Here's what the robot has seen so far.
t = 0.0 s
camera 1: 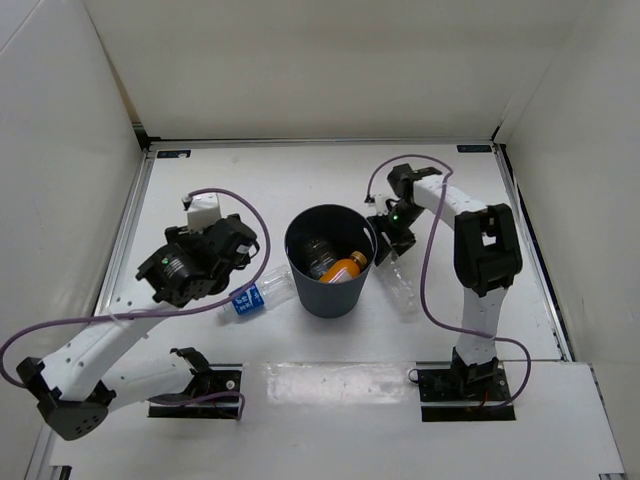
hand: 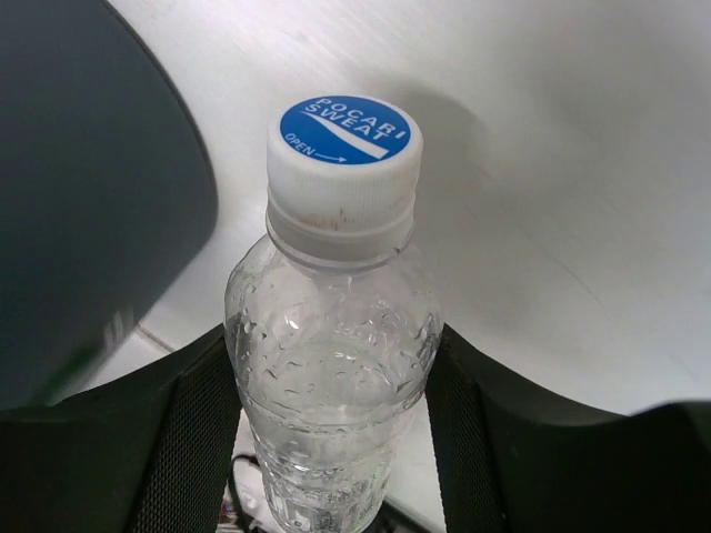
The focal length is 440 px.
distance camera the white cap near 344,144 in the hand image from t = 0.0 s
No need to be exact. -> About 8cm from the camera.
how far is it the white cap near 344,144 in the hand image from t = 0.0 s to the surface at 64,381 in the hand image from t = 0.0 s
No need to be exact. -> I'd say 11cm.
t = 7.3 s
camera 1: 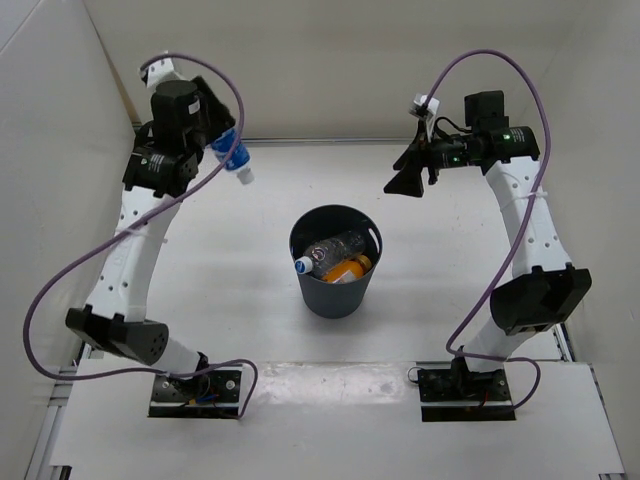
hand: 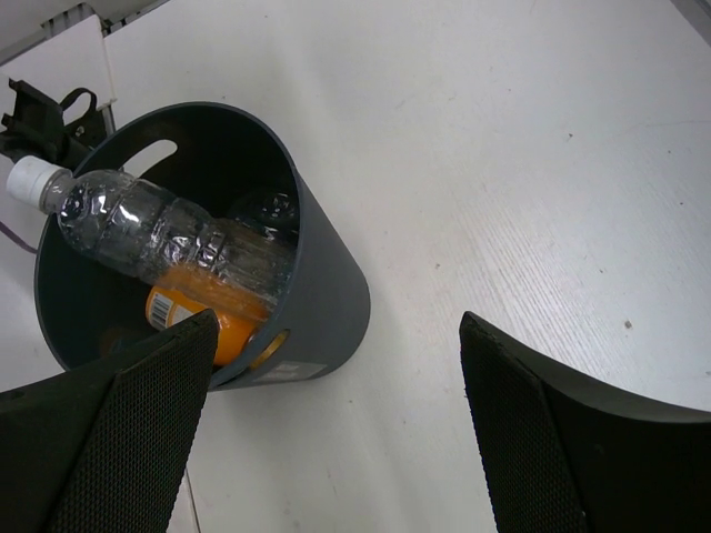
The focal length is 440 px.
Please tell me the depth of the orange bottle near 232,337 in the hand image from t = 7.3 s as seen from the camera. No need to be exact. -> The orange bottle near 232,337 in the hand image from t = 7.3 s sits about 33cm away.
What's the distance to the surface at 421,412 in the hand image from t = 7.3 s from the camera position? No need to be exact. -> Looks like 43cm.
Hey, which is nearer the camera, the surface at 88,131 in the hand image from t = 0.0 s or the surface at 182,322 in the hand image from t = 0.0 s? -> That would be the surface at 88,131 in the hand image from t = 0.0 s.
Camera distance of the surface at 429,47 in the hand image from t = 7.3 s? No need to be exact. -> It's roughly 54cm from the lens.
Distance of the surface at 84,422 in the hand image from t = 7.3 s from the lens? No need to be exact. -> The surface at 84,422 in the hand image from t = 7.3 s sits about 8cm away.
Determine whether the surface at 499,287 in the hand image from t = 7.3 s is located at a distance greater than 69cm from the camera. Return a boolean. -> false
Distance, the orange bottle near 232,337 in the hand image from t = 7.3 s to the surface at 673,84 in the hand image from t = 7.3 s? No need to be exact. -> They're about 51cm apart.
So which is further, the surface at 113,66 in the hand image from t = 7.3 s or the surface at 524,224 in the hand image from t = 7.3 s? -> Looks like the surface at 113,66 in the hand image from t = 7.3 s.
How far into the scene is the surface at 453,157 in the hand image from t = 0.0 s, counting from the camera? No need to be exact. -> I'd estimate 13cm.
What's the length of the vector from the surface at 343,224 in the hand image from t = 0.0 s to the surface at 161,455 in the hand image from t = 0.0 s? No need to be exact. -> About 5cm apart.
